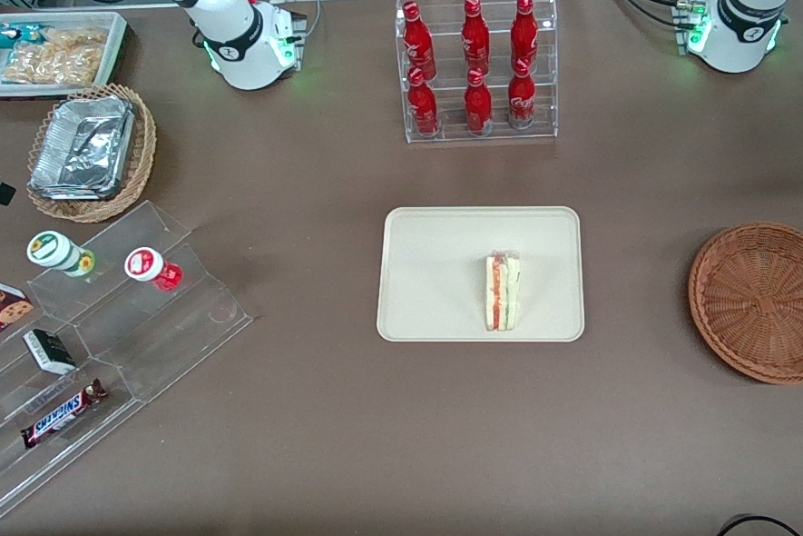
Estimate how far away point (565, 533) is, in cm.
95.2
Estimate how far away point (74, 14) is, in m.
1.356
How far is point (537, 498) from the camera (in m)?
0.972
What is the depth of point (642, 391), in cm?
102.9
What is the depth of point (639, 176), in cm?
118.5
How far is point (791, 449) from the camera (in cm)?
98.3
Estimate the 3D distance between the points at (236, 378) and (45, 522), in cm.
36.5
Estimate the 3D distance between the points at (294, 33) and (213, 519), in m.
0.981
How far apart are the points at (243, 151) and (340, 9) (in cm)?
40.8
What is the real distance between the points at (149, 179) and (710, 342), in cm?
113.3
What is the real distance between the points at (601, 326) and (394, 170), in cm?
51.4
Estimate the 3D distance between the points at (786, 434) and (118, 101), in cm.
139.8
